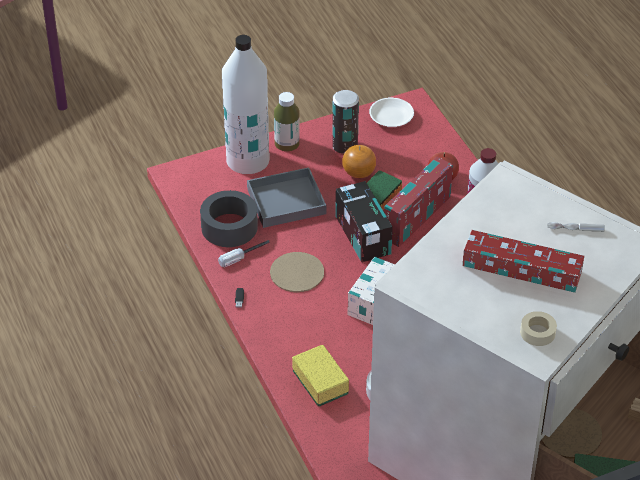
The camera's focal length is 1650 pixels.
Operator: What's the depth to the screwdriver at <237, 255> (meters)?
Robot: about 3.16 m
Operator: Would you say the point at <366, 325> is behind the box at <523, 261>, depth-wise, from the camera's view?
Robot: yes
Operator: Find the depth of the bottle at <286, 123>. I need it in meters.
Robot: about 3.35 m
